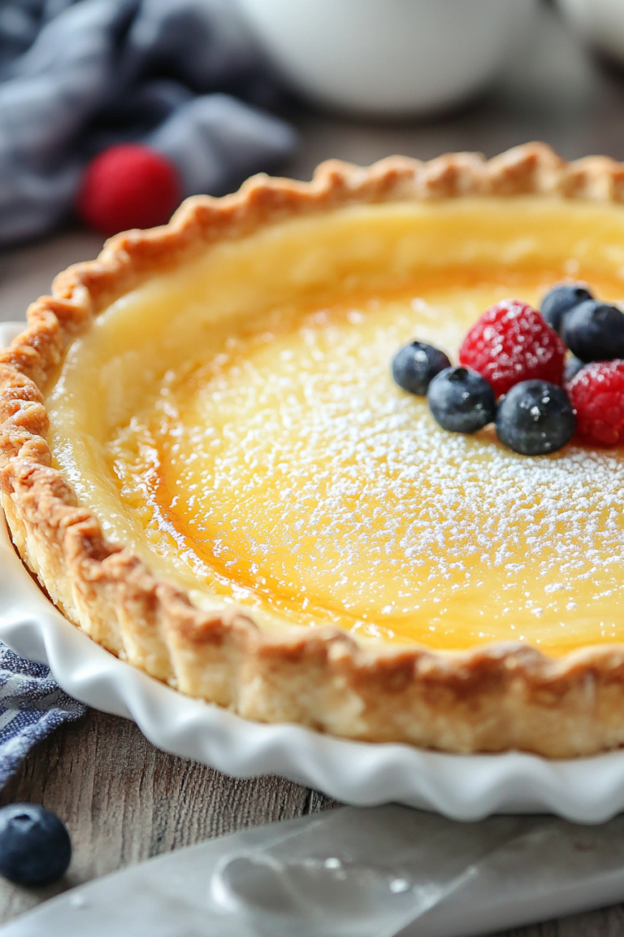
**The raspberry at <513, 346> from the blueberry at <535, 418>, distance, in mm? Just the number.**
18

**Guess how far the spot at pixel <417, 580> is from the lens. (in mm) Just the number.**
300

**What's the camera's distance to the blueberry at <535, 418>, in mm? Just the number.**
322

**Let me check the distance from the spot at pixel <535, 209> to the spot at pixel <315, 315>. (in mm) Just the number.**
62

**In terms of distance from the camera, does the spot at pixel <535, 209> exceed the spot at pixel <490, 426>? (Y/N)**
Y

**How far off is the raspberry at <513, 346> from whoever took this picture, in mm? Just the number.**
333

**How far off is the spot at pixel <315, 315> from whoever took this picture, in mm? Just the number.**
375

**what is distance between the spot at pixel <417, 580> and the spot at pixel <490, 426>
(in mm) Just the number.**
49

